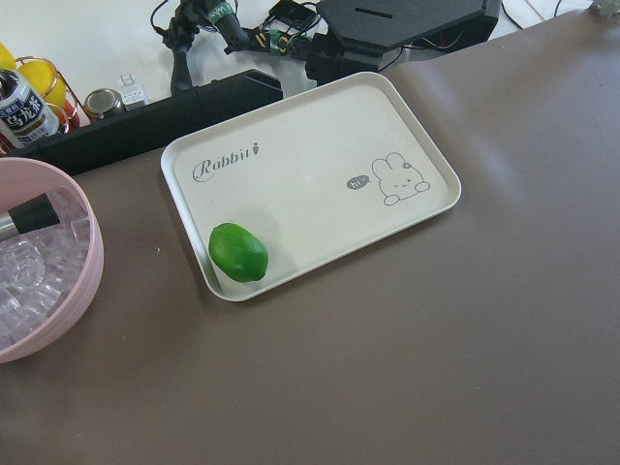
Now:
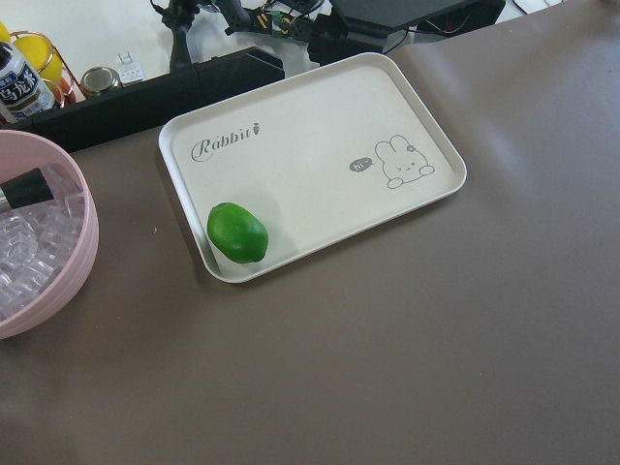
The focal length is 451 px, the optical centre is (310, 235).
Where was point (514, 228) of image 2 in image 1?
[509, 242]
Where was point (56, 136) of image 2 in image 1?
[61, 159]
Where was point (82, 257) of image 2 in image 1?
[88, 280]
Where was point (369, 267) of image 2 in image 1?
[367, 284]
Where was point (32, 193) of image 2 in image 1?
[39, 218]
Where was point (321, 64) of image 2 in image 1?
[318, 83]
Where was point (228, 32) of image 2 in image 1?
[227, 51]
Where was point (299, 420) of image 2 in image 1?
[301, 436]
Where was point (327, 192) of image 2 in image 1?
[326, 210]
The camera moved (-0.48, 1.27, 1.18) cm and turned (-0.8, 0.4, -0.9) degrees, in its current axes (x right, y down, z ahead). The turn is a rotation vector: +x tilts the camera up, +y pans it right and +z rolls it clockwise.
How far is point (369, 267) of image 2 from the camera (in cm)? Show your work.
Same point in image 1: (367, 284)
Lens distortion: small
With the camera's turn undone = (367, 284) rotated by (0.8, -0.4, 0.9) degrees = (363, 278)
Parallax in y = 278 - 267 = 11 px
Pixels from centre = 278 - 235 = 43 px
Depth = (focal length * move down - pixels from centre * move ahead) / parallax = (451 * 1.27 - 43 * 1.18) / 11 = (572.77 - 50.74) / 11 = 522.03 / 11 = 47.5 cm
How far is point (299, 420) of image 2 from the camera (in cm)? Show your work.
Same point in image 1: (301, 436)
Lens distortion: small
With the camera's turn undone = (301, 436) rotated by (0.8, -0.4, 0.9) degrees = (295, 428)
Parallax in y = 428 - 420 = 8 px, too small to triangulate
Depth by eye ~ 40.4 cm
